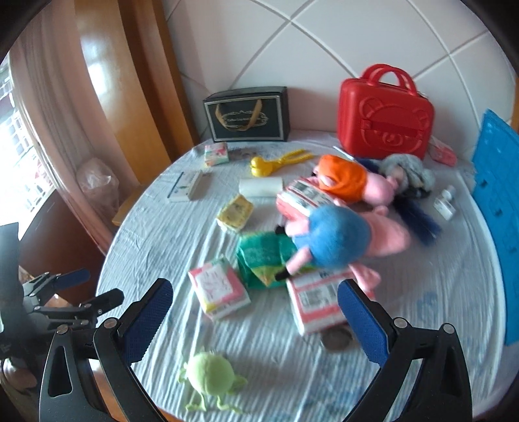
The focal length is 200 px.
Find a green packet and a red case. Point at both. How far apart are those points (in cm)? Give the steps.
Green packet: pixel (264, 260), depth ≈ 32.1 cm
Red case: pixel (384, 118), depth ≈ 39.5 cm
Difference across the image ≈ 46.9 cm
Depth difference = 39.5 - 32.1 = 7.4 cm
Total distance = sqrt(difference across the image^2 + depth difference^2) = sqrt(46.9^2 + 7.4^2) = 47.5 cm
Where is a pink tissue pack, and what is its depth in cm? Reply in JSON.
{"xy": [218, 290], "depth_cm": 28.9}
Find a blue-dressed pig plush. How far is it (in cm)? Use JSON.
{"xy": [337, 240], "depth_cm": 24.0}
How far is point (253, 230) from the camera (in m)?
0.413
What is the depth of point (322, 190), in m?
0.374
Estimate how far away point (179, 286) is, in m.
0.349
